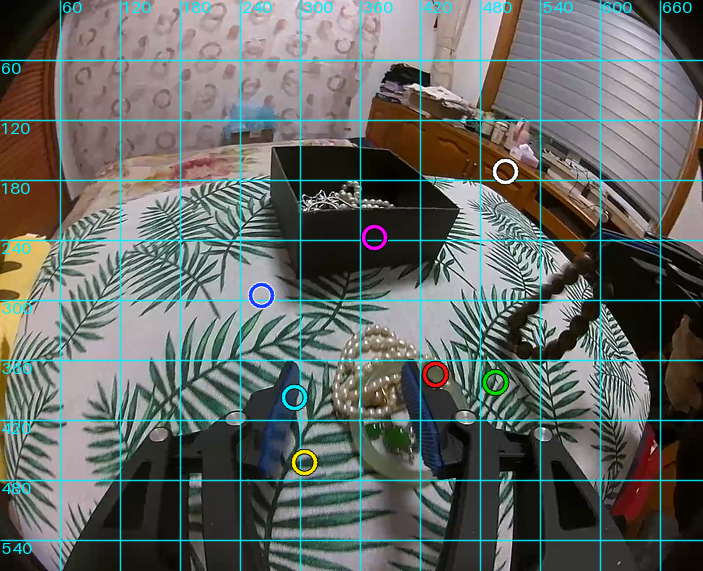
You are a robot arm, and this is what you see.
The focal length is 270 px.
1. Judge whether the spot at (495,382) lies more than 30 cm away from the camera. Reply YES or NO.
NO
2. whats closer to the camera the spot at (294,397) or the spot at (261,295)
the spot at (294,397)
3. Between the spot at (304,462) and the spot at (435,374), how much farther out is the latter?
3.6 cm
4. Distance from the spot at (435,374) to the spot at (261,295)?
12.3 cm
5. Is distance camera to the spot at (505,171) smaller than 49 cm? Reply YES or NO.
NO
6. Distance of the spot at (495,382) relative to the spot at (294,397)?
13.8 cm
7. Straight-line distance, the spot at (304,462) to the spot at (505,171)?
147.8 cm
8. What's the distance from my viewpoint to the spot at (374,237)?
18.5 cm
